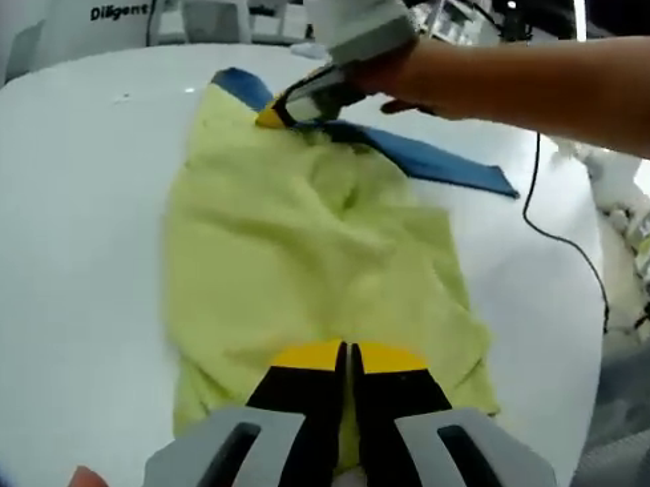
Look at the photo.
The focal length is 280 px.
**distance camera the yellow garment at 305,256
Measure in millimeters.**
148

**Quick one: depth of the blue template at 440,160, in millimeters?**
330

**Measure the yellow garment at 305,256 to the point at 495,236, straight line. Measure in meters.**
0.193

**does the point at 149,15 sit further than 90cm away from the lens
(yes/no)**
yes

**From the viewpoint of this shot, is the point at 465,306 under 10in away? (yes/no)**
yes

